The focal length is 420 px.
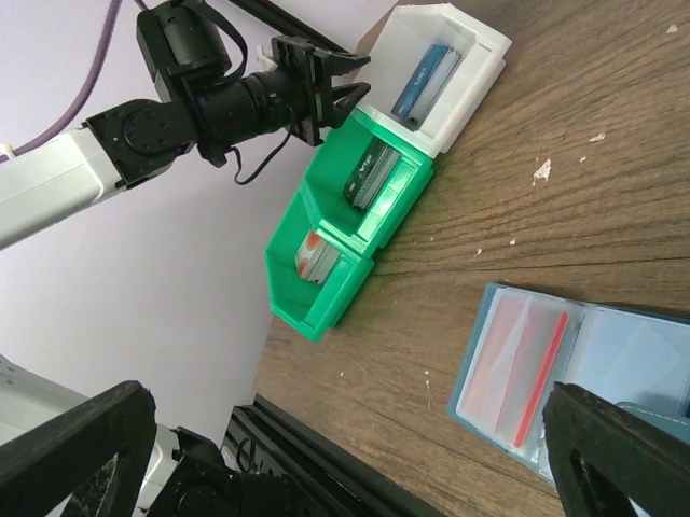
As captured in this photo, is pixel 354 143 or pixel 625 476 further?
pixel 354 143

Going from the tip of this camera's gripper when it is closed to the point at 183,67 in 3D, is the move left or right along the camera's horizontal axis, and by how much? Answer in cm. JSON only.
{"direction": "left", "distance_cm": 14.1}

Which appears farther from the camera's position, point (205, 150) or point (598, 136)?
point (205, 150)

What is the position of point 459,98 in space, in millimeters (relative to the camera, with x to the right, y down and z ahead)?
(108, -148, 387)

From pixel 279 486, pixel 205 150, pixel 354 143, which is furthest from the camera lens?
pixel 354 143

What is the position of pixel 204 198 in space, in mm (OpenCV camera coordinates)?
(-247, -107, 750)

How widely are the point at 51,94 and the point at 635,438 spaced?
2.687 ft

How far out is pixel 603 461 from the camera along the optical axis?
7.3 centimetres

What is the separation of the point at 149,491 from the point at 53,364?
0.370 meters

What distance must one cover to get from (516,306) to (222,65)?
326 millimetres

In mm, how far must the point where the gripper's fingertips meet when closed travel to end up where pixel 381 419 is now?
310

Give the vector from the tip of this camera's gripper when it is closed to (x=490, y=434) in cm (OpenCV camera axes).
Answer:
(9.0, 7.6, 16.6)

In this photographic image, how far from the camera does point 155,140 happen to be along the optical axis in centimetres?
35.4

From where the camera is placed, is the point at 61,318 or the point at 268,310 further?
the point at 268,310

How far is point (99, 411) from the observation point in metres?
0.076

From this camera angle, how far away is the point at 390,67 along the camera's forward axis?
0.500m

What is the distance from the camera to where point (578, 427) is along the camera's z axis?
0.080m

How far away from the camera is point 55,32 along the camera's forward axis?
657mm

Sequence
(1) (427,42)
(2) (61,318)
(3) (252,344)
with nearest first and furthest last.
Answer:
(1) (427,42)
(2) (61,318)
(3) (252,344)

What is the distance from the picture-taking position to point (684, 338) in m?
0.189

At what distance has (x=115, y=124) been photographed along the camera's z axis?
1.121ft

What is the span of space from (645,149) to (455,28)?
21.5cm

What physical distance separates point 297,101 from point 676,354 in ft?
1.194

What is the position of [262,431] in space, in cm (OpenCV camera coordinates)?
(-11.5, 24.8, 60.1)

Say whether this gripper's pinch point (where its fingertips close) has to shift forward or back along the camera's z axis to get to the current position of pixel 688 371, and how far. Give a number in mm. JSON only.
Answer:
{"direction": "forward", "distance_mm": 89}

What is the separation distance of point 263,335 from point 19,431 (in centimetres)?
46.1

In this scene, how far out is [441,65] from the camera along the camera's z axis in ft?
1.525
